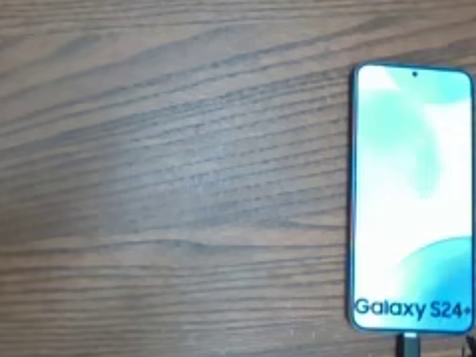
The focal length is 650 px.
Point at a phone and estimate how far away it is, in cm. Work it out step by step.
Position in the image: (411, 270)
Edges: (412, 66), (412, 332)
Size in the image = 332 − 66 = 266 px
Physical size ≈ 15.7 cm
Distance = focal length × physical size ÷ size in the image = 650 × 15.7 ÷ 266 = 38.4 cm
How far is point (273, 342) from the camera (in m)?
0.37
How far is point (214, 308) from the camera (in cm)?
37.3
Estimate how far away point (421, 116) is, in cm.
38.9
